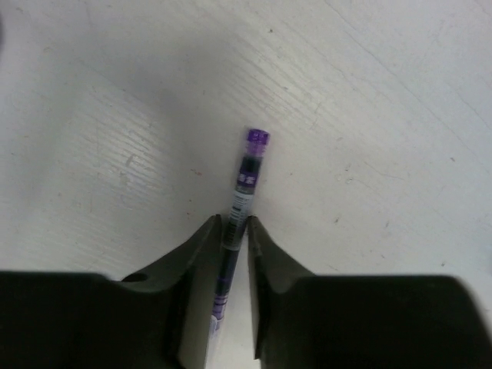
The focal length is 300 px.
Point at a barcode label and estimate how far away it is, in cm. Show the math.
Pixel: (241, 204)
Edges: (230, 249), (244, 193)
Size in the image = √((244 - 230)² + (249 - 193)²) = 58 px
Physical size ≈ 2.9 cm
Depth = focal length × physical size / size in the image = 300 × 2.9 / 58 = 15.0 cm
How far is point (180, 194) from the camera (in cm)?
14.1
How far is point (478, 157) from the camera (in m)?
0.157
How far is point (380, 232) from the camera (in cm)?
16.7
